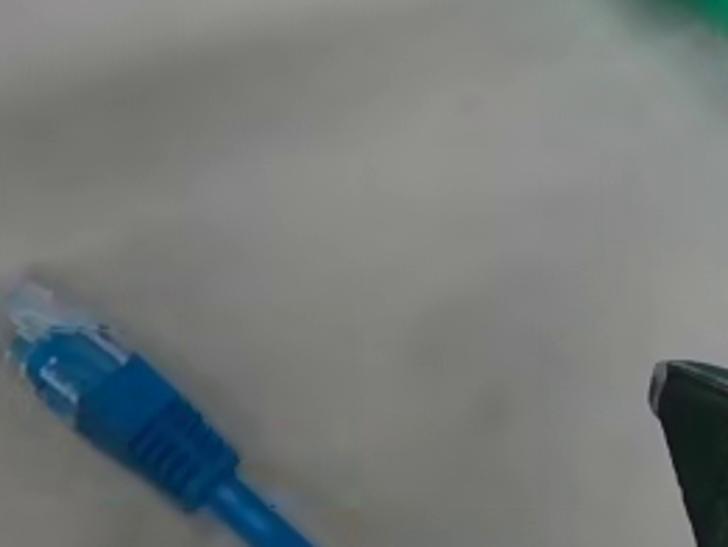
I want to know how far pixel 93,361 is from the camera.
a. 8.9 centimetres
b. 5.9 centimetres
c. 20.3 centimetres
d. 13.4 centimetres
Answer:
d.
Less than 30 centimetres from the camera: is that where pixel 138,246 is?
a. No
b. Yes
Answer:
b.
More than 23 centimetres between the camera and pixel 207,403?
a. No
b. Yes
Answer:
a.
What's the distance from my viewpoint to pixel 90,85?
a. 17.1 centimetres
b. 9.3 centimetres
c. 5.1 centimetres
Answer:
a.
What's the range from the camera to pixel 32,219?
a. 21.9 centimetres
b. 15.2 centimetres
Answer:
b.
